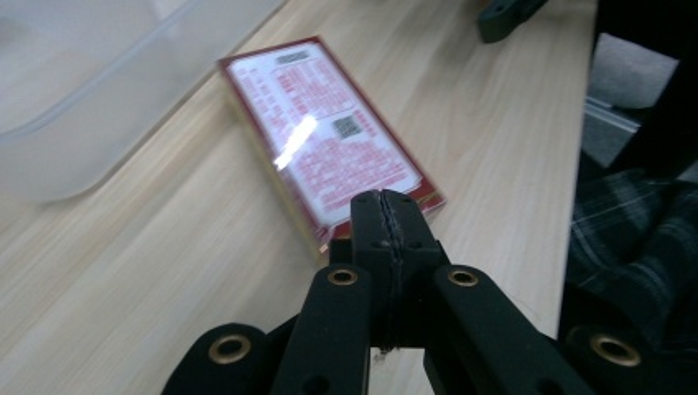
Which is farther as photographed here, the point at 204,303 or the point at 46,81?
the point at 46,81

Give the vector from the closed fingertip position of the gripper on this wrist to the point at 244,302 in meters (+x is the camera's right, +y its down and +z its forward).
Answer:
(-0.052, 0.035, 0.032)

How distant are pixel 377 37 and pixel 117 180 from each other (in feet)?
0.597

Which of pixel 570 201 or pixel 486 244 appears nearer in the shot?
pixel 486 244

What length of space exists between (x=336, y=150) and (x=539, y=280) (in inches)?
4.45

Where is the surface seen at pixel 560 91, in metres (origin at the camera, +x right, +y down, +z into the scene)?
(0.144, -0.073, 0.242)

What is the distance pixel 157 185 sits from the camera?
167 millimetres

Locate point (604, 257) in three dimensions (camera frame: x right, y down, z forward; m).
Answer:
(0.184, 0.043, 0.254)

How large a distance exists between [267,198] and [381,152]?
0.190 ft

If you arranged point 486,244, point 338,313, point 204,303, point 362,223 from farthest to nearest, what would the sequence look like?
point 486,244 > point 204,303 > point 362,223 > point 338,313

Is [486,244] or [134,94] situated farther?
[486,244]

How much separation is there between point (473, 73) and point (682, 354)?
216mm

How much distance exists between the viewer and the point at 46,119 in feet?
0.380

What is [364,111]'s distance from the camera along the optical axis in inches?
6.92

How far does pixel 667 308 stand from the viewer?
22.6 cm

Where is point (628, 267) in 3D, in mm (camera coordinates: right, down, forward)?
(187, 47, 238)

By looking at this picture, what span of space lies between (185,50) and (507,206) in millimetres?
177

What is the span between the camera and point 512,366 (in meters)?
0.050

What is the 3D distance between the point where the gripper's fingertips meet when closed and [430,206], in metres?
0.047

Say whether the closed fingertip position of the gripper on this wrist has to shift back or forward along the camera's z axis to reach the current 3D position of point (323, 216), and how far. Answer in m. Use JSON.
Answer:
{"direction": "forward", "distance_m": 0.030}

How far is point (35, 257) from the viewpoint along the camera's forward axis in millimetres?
143

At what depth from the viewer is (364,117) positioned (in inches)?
6.82

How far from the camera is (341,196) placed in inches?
5.87

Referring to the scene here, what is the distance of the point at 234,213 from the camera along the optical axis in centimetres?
16.5

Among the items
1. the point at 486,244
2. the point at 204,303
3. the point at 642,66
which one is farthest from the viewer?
the point at 642,66

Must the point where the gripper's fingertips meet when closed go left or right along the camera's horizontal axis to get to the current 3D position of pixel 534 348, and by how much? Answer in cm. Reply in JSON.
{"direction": "right", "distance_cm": 1.8}

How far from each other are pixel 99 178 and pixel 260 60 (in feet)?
0.309
